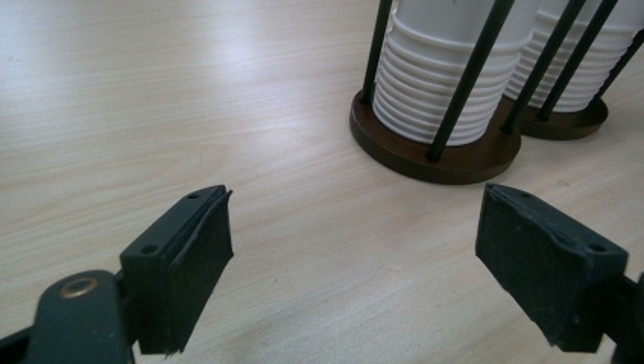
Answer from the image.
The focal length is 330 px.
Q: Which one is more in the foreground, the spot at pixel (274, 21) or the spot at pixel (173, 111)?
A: spot at pixel (173, 111)
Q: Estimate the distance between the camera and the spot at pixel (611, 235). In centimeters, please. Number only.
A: 16.1
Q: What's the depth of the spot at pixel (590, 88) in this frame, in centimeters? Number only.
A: 21.5
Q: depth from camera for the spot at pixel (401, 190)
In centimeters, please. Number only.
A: 17.5
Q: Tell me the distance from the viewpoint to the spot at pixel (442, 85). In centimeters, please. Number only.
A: 16.2
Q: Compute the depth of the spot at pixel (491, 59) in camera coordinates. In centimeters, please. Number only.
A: 15.2
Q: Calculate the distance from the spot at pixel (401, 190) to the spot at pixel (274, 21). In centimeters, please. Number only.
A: 27.3
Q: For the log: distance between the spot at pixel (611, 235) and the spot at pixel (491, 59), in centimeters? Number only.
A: 10.6
